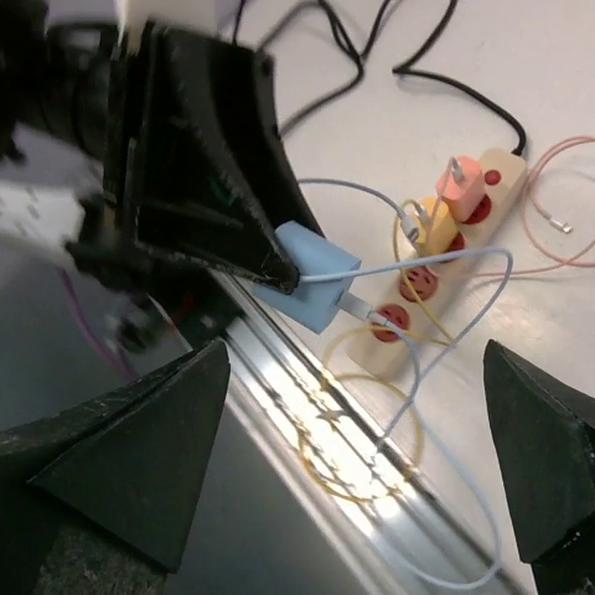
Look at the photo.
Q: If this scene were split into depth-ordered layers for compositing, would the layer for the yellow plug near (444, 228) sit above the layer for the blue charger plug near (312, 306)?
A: no
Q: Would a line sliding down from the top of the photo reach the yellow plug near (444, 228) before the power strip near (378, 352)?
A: yes
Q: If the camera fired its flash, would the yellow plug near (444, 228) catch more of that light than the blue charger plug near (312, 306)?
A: no
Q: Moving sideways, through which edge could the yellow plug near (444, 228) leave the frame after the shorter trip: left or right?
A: right
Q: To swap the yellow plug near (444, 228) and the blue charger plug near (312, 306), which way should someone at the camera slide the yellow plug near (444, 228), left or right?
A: left
